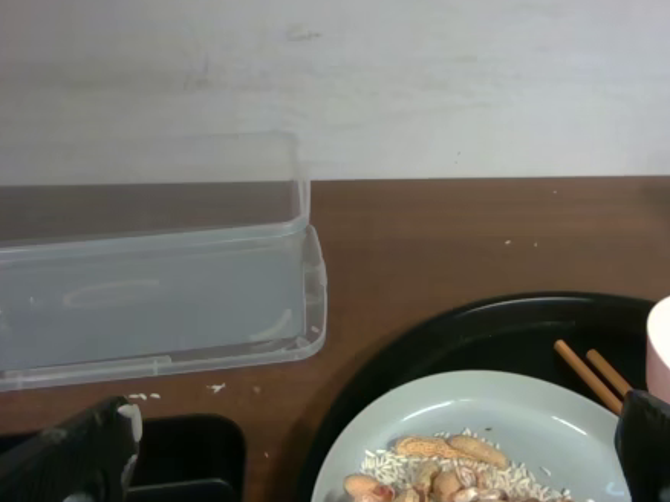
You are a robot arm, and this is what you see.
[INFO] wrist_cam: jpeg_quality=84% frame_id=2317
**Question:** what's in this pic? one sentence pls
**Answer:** A brown tabletop with a clear plastic container, a black round tray holding a plate of peanuts and white grains, and part of a pink object at the right edge.

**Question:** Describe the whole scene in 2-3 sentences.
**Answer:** A brown wooden surface sits against a pale wall, with a clear plastic container on the left and a black rectangular tray below it. On the right, a round black tray holds a light grey plate with peanuts and rice-like grains, plus two brown sticks and a pink object cut off by the frame. Dark gripper fingers show at the lower left and right edges, and a few white bits are scattered on the table.

**Question:** Tell me how much farther the gripper must advance to line up with the plate seen at x=504, y=418. Give it in centimetres. Leave out the unit.
**Answer:** 15

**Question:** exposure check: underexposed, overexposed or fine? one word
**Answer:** Fine

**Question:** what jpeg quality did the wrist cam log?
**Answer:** The logged JPEG quality is 84%.

